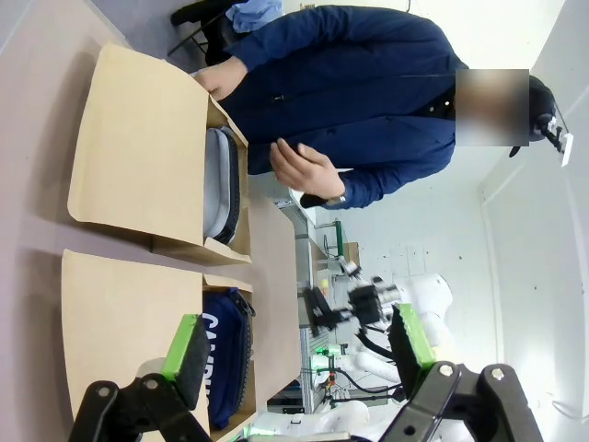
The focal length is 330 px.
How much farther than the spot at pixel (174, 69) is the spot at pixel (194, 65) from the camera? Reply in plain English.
The gap is 1556mm.
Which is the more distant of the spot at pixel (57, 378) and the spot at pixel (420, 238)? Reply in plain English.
I'd go with the spot at pixel (420, 238).
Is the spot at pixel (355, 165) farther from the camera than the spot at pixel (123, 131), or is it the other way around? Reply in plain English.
The farther one is the spot at pixel (355, 165).
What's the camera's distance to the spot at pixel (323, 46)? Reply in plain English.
Somewhere near 693mm.
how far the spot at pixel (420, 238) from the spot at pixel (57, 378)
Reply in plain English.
About 3645mm.
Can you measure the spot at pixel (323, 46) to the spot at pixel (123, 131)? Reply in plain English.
approx 542mm
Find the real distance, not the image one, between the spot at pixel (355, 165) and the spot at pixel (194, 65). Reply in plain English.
The distance is about 1655mm.
